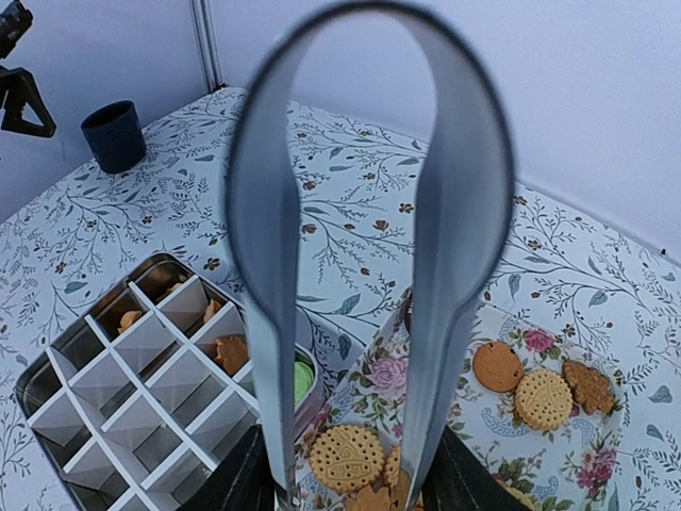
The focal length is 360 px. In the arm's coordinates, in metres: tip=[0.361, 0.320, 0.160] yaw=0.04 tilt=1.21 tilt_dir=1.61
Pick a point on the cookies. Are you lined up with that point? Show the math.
Cookies: at (346, 456)
Going straight down, the gripper lands at: (352, 492)
Gap right in the image ~ -0.003 m
Gap up in the image ~ 0.024 m
Image right, in the arm's axes = (cos(yaw), sin(yaw)) = (cos(0.04), sin(0.04)) = (0.999, 0.040)
Image up, in the arm's axes = (-sin(yaw), cos(yaw)) = (-0.040, 0.999)
Move = gap right * image right + gap up * image up = -0.003 * (0.999, 0.040) + 0.024 * (-0.040, 0.999) = (-0.004, 0.024) m
New position = tip + move = (0.361, 0.320) + (-0.004, 0.024) = (0.357, 0.344) m
Distance to move = sqrt((-0.004)**2 + 0.024**2) = 0.024 m
Lined up (within 0.02 m)? 0.024 >= 0.02, so no
